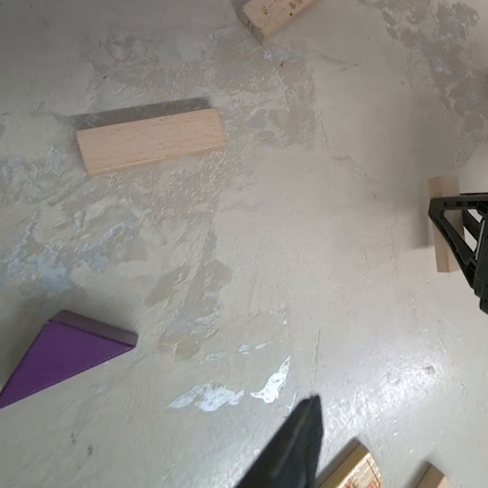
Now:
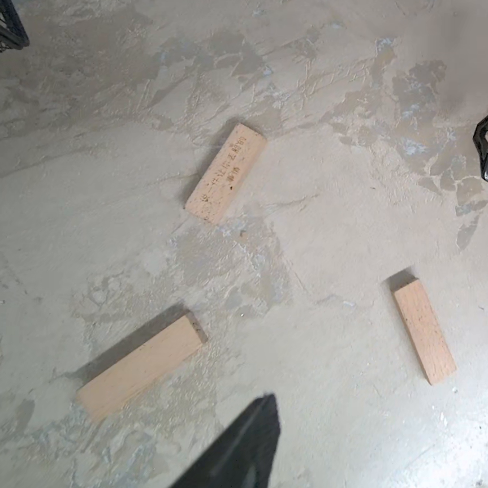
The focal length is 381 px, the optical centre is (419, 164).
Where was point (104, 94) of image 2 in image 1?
out of view
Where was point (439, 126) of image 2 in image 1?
[463, 61]
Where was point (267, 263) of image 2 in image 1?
[298, 101]
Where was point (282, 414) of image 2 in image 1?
[277, 247]
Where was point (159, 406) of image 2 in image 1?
[154, 191]
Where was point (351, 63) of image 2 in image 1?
out of view
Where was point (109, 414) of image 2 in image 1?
[95, 178]
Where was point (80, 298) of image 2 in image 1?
[95, 44]
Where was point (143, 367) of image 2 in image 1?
[158, 138]
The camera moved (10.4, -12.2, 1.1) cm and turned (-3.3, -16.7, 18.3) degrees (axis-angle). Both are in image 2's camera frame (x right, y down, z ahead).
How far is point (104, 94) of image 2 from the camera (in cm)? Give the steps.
Same point in image 1: out of view, so can't triangulate
Depth by eye ≈ 30.7 cm
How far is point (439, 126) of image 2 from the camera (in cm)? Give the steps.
Same point in image 1: (463, 61)
Lens distortion: small, but non-square pixels can throw off triangulation
Depth by eye ≈ 36.8 cm
